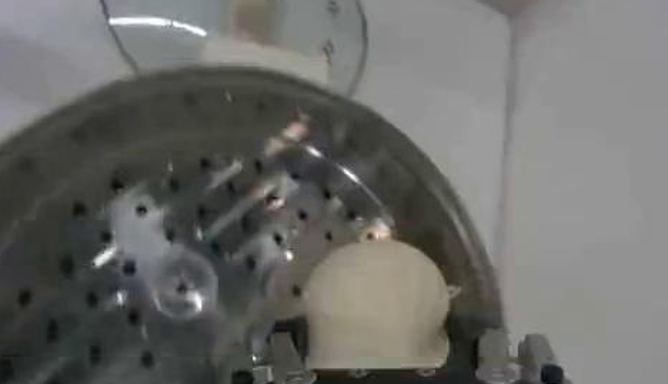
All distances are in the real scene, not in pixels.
Operator: Determine the distance from the point at <623, 44> to the point at <633, 383>.
Robot: In the real scene, the point at <623, 44> and the point at <633, 383> are separated by 352 millimeters, point to point.
Operator: At what distance from the camera does the point at <511, 236> appear?
Robot: In this image, the depth of the point at <511, 236> is roughly 562 millimeters.
Operator: I need to know: is the point at <623, 44> nearer the camera than the point at <37, 301> is?
Robot: no
Operator: What is the Euclidean distance between the point at <623, 210> and the point at <37, 301>?
Robot: As the crow flies, the point at <623, 210> to the point at <37, 301> is 478 millimeters.
Operator: Next: the point at <163, 339> or the point at <633, 383>, which is closer to the camera?
Robot: In the comparison between the point at <163, 339> and the point at <633, 383>, the closer to the camera is the point at <163, 339>.
Operator: Tell me the distance from the viewpoint to the point at <451, 341>.
Robot: The depth of the point at <451, 341> is 183 millimeters.
Operator: How far into the scene is the point at <623, 210>, counting from the camera?
Robot: The z-distance from the camera to the point at <623, 210> is 435 millimeters.
